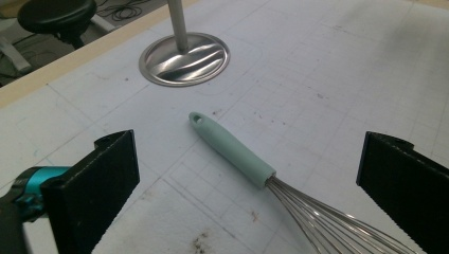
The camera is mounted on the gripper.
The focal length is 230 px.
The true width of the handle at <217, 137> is 2.3 centimetres.
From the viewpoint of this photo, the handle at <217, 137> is 25.1 centimetres away.
